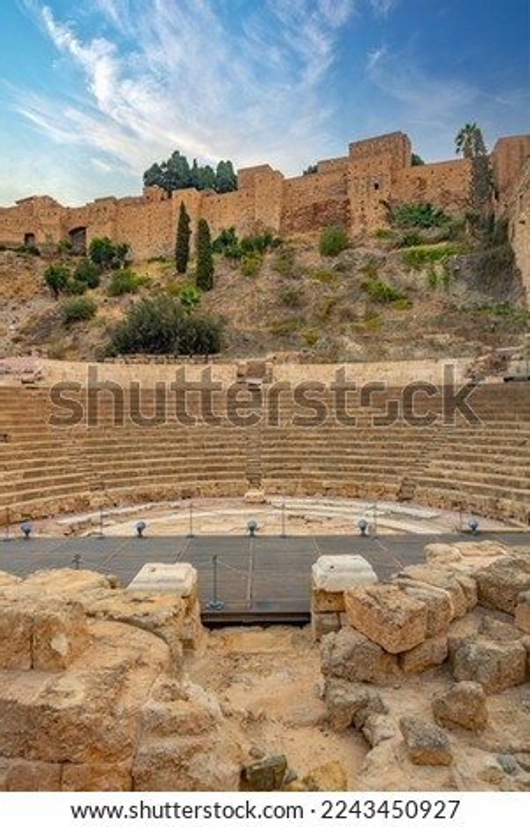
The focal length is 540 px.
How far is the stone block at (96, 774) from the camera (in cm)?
266.4
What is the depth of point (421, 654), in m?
4.12
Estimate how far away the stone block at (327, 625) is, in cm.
499.8
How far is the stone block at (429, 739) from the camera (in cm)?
302.5
